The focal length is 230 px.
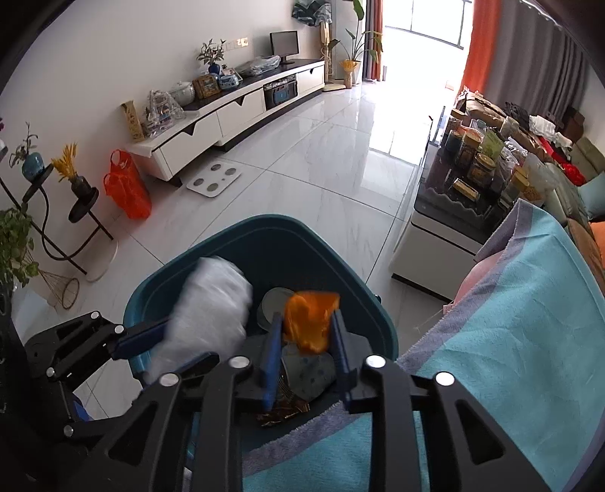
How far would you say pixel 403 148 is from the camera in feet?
4.927

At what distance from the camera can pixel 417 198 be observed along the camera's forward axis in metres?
0.607

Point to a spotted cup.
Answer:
[308, 372]

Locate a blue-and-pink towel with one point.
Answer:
[510,340]

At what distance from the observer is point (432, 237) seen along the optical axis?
60.5 cm

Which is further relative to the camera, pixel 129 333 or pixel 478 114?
pixel 478 114

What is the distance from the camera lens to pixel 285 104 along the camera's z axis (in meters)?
1.728

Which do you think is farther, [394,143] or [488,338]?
[394,143]

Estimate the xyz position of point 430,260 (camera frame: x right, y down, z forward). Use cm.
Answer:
(41.1, -1.2, 67.8)

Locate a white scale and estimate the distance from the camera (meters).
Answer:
[213,182], 1.279 meters

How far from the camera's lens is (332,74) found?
7.228 feet

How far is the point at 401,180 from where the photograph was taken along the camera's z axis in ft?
4.215

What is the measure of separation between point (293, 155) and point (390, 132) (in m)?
0.905

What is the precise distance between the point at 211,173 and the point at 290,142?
60.1 cm

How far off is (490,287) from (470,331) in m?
0.050

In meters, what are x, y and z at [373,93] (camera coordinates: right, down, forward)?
(0.836, -2.075, 2.194)

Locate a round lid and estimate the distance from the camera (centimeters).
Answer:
(274,303), 30.4 centimeters

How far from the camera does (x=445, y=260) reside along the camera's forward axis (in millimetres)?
641

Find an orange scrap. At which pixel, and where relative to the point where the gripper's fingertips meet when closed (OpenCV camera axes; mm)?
(308, 321), offset (1, -9, -20)

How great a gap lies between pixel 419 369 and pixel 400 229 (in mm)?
1070

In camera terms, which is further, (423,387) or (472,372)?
(472,372)

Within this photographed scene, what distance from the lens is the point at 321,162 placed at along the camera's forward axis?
4.480ft

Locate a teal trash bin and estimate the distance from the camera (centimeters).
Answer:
[265, 223], 22.4 centimeters
